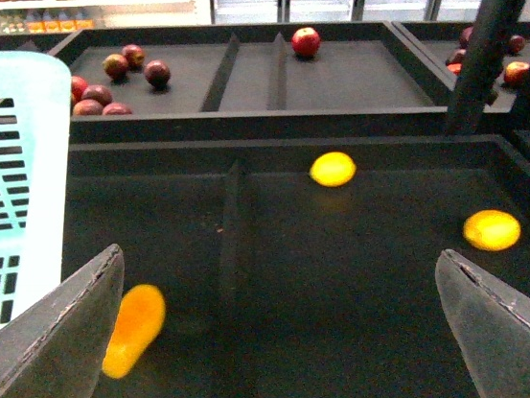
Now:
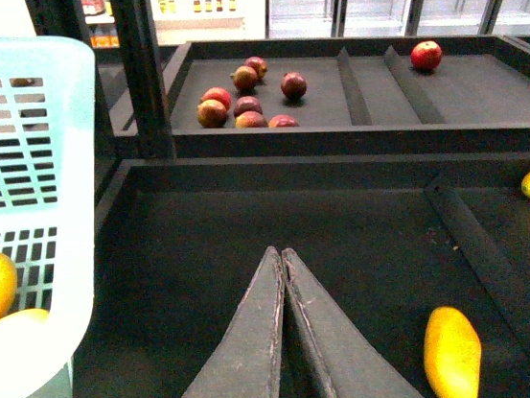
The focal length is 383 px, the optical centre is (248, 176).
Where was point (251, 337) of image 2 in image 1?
on the gripper
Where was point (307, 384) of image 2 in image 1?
on the gripper
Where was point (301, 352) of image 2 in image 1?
on the gripper
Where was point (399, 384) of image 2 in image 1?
on the gripper
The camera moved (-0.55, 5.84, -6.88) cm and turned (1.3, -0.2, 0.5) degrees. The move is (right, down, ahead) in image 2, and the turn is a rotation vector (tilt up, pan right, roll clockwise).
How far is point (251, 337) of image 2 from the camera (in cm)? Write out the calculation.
In image 1: it moves with the camera, so can't triangulate
Depth ≈ 6.7 cm
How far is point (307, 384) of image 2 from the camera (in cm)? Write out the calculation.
In image 1: it moves with the camera, so can't triangulate
Depth ≈ 7.2 cm
